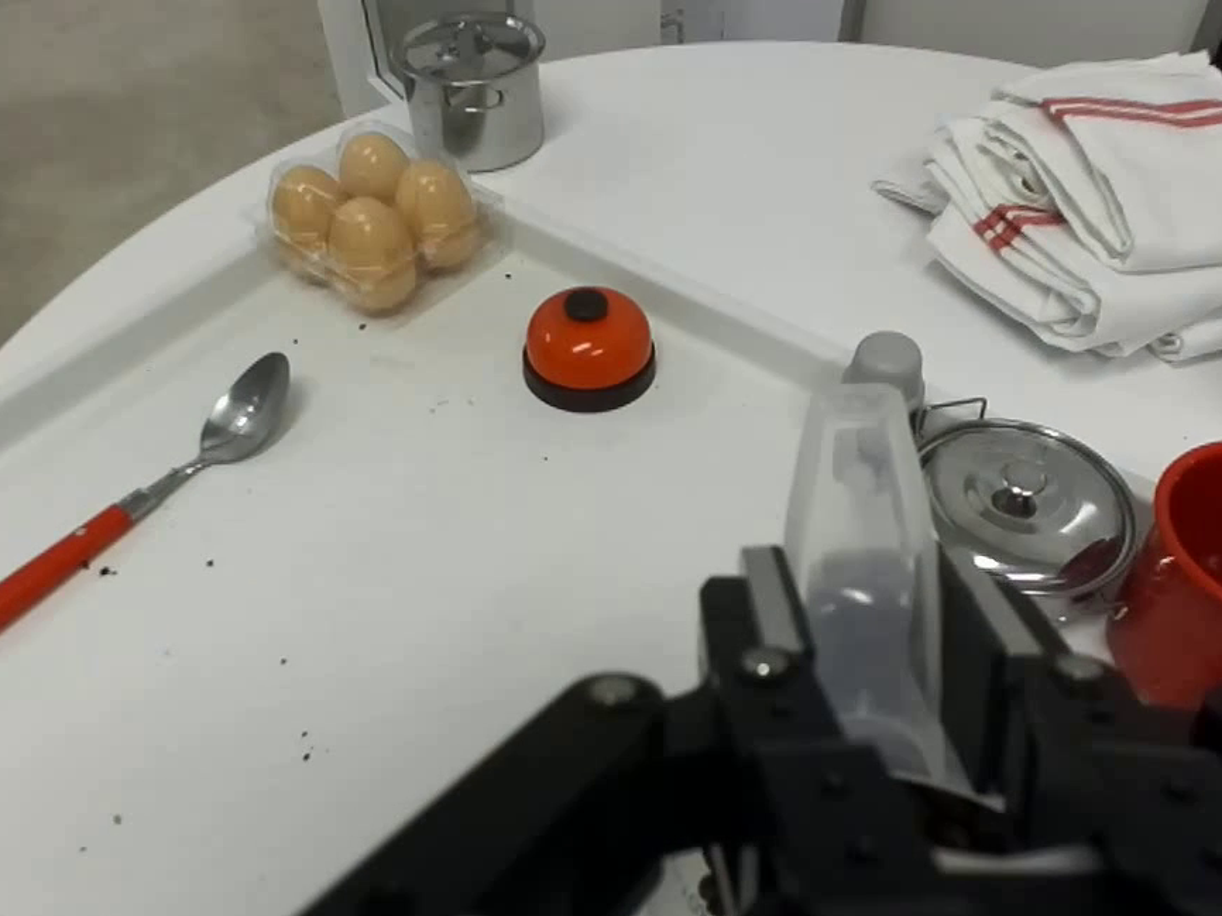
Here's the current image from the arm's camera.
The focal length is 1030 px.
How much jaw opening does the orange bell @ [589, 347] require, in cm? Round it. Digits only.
7

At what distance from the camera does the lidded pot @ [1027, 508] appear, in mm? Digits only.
428

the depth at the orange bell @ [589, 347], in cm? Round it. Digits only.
51

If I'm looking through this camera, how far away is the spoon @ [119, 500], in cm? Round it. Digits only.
50

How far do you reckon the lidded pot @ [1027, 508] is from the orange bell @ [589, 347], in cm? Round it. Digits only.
22

